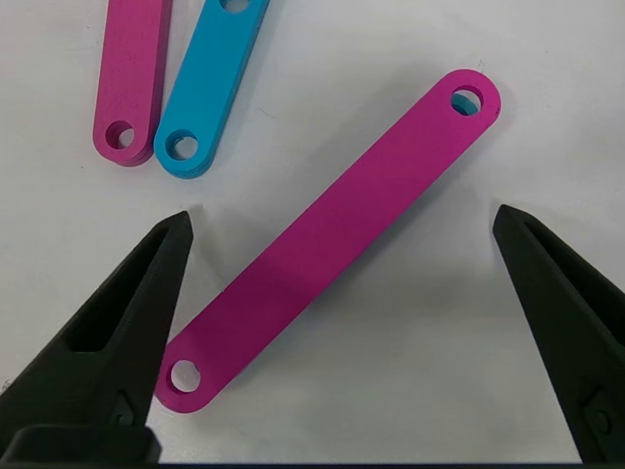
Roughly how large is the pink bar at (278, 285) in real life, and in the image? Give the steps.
Physical size ≈ 13.0 cm
Edges: (160, 400), (489, 80)
Apparent size = √((489 - 160)² + (400 - 80)²) = 459 px
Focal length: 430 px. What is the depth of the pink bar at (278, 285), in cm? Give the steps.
Distance = focal length · physical size / apparent size = 430 · 13.0 / 459 = 12.2 cm
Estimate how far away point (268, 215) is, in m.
0.13
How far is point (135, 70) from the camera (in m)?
0.13
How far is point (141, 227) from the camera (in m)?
0.14
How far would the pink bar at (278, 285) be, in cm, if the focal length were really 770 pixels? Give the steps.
Distance = focal length · physical size / apparent size = 770 · 13.0 / 459 = 21.8 cm
